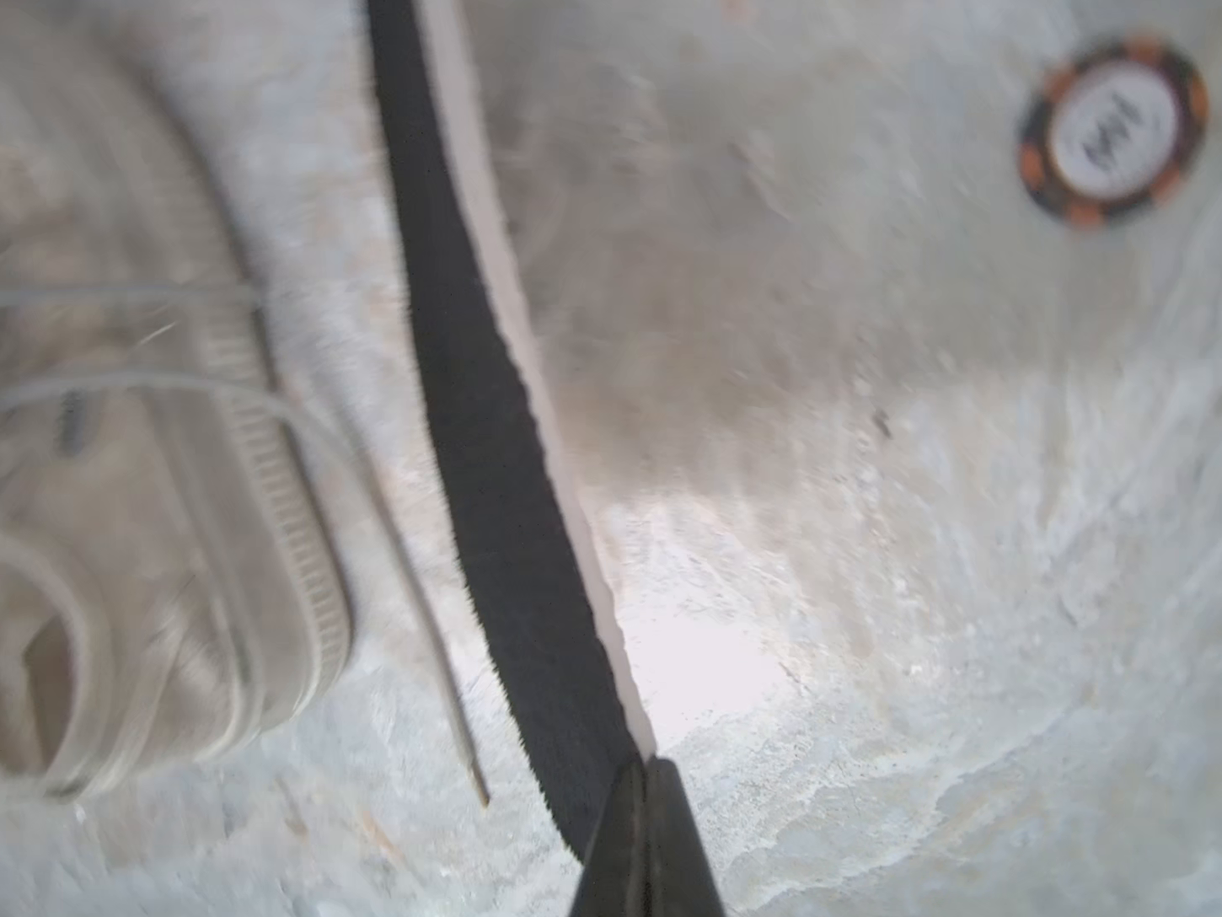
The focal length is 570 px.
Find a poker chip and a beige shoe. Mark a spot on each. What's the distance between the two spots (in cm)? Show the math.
Poker chip: at (1113, 129), depth ≈ 14.6 cm
Beige shoe: at (102, 603), depth ≈ 17.6 cm
Gap across the image ≈ 31.3 cm
Depth gap = 17.6 - 14.6 = 3.0 cm
Straight-line distance = sqrt(gap across the image^2 + depth gap^2) = sqrt(31.3^2 + 3.0^2) = 31.4 cm
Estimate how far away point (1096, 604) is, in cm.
16.6
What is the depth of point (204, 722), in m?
0.191
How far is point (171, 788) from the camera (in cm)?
27.2
